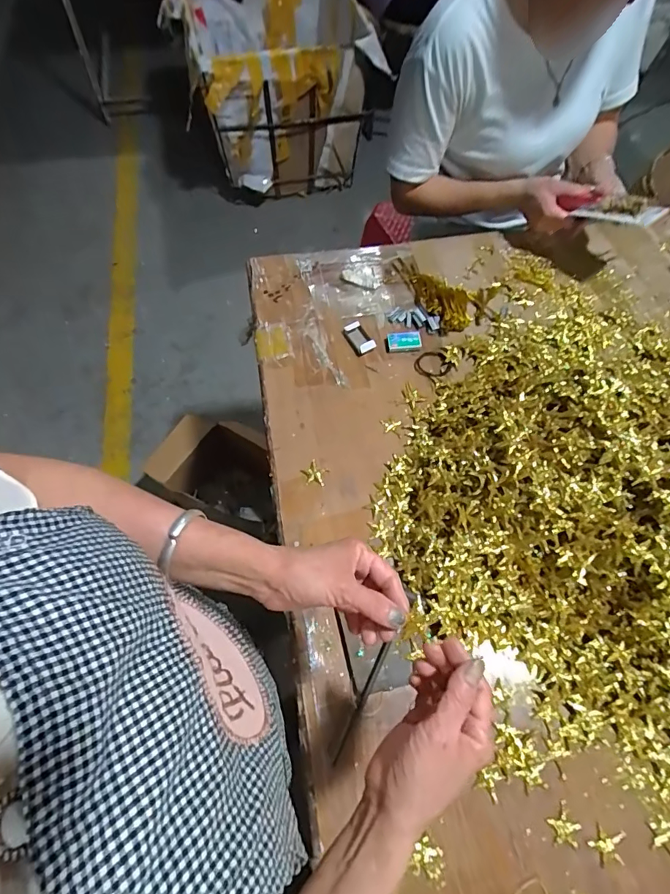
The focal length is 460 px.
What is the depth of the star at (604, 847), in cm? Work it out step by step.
Edges: (600, 826), (601, 864)
Physical size: about 3.9 cm
Size in the image = sqrt((601 - 600)^2 + (864 - 826)^2) = 38 px
Depth = focal length * physical size / size in the image = 460 * 3.9 / 38 = 47.2 cm
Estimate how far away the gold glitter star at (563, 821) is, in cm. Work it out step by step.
Edges: (561, 800), (577, 847)
Physical size: about 5.2 cm
Size in the image = sqrt((577 - 561)^2 + (847 - 800)^2) = 50 px
Depth = focal length * physical size / size in the image = 460 * 5.2 / 50 = 47.8 cm
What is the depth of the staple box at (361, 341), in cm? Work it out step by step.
Edges: (349, 323), (369, 353)
Physical size: about 5.7 cm
Size in the image = sqrt((369 - 349)^2 + (353 - 323)^2) = 36 px
Depth = focal length * physical size / size in the image = 460 * 5.7 / 36 = 72.8 cm
